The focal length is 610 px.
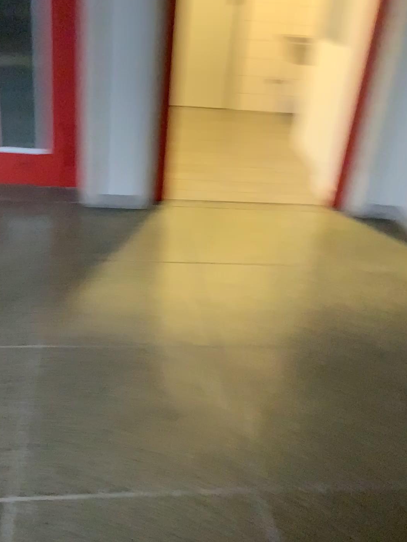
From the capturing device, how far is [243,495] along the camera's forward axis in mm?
1682

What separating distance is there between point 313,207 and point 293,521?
2.38 metres

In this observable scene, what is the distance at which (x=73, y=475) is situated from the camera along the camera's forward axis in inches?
66.1

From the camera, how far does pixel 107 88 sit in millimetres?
3100

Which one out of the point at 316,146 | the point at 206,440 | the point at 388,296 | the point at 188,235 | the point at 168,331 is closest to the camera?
the point at 206,440

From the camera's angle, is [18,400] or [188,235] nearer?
[18,400]

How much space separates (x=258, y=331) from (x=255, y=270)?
0.52m

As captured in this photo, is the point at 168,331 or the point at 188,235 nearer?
the point at 168,331

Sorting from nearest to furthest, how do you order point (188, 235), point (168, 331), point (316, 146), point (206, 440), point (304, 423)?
point (206, 440)
point (304, 423)
point (168, 331)
point (188, 235)
point (316, 146)

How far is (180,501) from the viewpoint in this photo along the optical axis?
1638 millimetres

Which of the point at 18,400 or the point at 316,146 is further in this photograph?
the point at 316,146

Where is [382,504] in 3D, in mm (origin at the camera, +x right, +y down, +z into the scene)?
(502, 656, 1716)

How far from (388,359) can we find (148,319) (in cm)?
94

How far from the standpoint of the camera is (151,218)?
10.9 feet

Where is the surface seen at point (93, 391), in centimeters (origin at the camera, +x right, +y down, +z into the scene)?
(-36, 40, 200)

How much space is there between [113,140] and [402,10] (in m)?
1.61

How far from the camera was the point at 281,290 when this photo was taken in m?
2.76

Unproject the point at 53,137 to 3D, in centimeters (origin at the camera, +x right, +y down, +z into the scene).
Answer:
(-84, -75, 343)

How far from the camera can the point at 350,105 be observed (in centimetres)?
363

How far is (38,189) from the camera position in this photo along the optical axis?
3.50 meters

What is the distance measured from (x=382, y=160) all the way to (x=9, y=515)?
9.15 ft

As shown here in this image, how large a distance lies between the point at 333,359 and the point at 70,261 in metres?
1.25

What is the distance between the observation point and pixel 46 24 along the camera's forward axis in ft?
10.3
